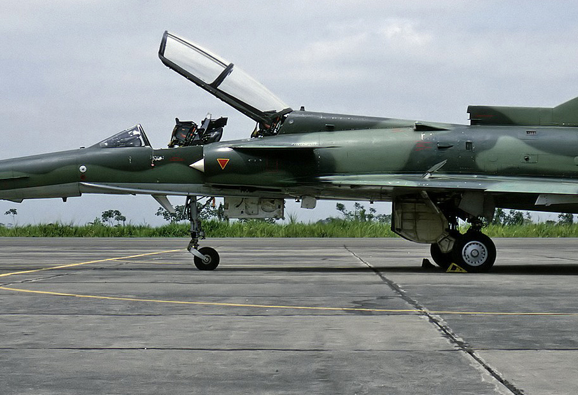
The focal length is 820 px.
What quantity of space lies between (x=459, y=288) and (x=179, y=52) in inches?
305

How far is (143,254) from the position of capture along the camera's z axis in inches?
864

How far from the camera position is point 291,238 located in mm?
34614

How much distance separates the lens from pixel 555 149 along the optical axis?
50.8ft

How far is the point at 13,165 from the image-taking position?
635 inches

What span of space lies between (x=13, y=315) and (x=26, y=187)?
25.5 feet

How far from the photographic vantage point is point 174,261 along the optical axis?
1881 centimetres

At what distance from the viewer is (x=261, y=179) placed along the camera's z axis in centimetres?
1593

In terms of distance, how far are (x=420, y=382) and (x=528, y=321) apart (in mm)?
3204

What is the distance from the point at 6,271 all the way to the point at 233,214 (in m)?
4.37

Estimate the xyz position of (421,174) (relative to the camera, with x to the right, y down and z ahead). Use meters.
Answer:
(2.50, -0.43, 15.56)

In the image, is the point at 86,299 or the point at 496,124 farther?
the point at 496,124

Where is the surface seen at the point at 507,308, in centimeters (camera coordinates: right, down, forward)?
(244, 123, 917)

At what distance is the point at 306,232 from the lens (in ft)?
118

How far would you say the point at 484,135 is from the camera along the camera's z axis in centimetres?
1577

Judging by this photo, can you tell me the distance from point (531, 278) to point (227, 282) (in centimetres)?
497

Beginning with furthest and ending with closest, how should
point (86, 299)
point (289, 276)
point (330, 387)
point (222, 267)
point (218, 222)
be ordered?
point (218, 222) > point (222, 267) > point (289, 276) > point (86, 299) > point (330, 387)

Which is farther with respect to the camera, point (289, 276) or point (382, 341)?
point (289, 276)

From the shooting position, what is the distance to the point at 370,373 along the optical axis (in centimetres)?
555

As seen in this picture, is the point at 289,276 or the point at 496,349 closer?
the point at 496,349

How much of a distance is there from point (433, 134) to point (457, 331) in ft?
28.9

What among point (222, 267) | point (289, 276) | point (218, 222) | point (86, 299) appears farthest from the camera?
point (218, 222)

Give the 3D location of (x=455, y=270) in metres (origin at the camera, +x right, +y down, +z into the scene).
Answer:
(3.10, 1.35, 15.34)
